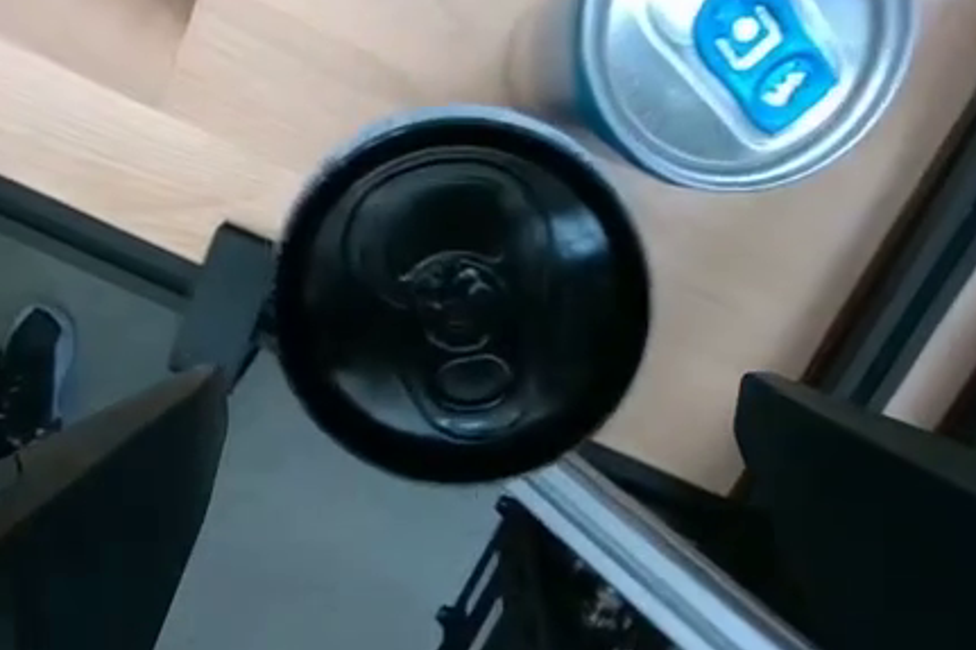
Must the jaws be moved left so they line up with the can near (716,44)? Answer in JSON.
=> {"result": false}
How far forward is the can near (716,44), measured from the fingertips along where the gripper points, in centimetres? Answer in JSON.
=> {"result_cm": 2.5}
